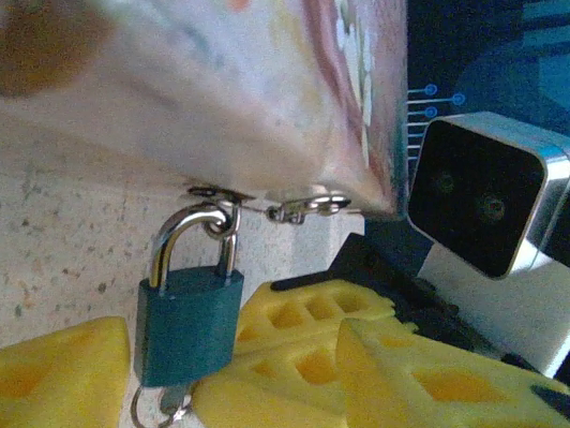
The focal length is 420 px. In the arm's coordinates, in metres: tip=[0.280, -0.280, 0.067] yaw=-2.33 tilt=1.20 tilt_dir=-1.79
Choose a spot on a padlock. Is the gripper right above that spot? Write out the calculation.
Padlock: pixel (190, 326)
Going straight down, the gripper lands at: (211, 333)
Gap right in the image ≈ -0.006 m
Gap up in the image ≈ 0.003 m
Image right, in the arm's axes = (cos(yaw), sin(yaw)) = (cos(-2.33), sin(-2.33)) = (-0.688, -0.725)
Image up, in the arm's axes = (-sin(yaw), cos(yaw)) = (0.725, -0.688)
Move = gap right × image right + gap up × image up = -0.006 × (-0.688, -0.725) + 0.003 × (0.725, -0.688) = (0.006, 0.002) m
Target = tip + move = (0.280, -0.280) + (0.006, 0.002) = (0.286, -0.278) m
Distance to move = √(0.006² + 0.002²) = 0.006 m
Lined up (within 0.02 m)? 0.006 < 0.02, so yes
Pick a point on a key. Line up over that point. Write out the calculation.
Key: pixel (169, 401)
Going straight down, the gripper lands at: (211, 333)
Gap right in the image ≈ 0.007 m (as if seen from straight overhead; perspective puts the point's pixel left of the landing spot)
Gap up in the image ≈ -0.021 m
Image right, in the arm's axes = (cos(yaw), sin(yaw)) = (cos(-2.33), sin(-2.33)) = (-0.688, -0.725)
Image up, in the arm's axes = (-sin(yaw), cos(yaw)) = (0.725, -0.688)
Move = gap right × image right + gap up × image up = 0.007 × (-0.688, -0.725) + (-0.021) × (0.725, -0.688) = (-0.020, 0.009) m
Target = tip + move = (0.280, -0.280) + (-0.020, 0.009) = (0.260, -0.271) m
Distance to move = √((-0.020)² + 0.009²) = 0.022 m
Lined up before the move (within 0.02 m)? 0.022 ≥ 0.02, so no
